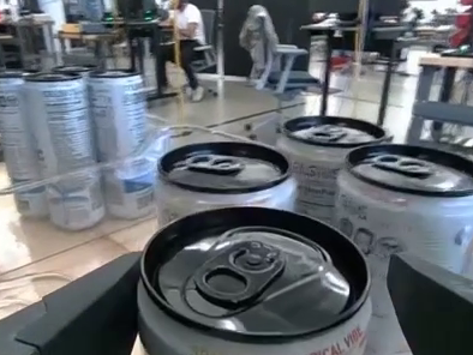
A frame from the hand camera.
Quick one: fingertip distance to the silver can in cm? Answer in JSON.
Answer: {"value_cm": 2.7}
